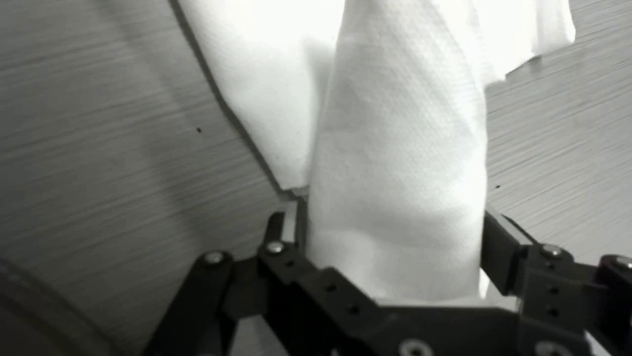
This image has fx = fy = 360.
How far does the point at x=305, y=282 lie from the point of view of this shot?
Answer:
Around 0.095 meters.
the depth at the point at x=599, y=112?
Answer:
It's roughly 0.243 meters from the lens.
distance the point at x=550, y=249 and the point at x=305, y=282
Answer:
Somewhere around 0.089 meters.
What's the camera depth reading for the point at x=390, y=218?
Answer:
Somewhere near 0.139 meters.
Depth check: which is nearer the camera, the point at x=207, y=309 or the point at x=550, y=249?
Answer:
The nearer one is the point at x=207, y=309.
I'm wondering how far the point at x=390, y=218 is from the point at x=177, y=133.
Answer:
Estimated: 0.100 meters.
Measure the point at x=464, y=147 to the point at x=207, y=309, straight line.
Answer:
I'd say 0.101 meters.
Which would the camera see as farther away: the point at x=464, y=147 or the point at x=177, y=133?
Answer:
It would be the point at x=177, y=133.
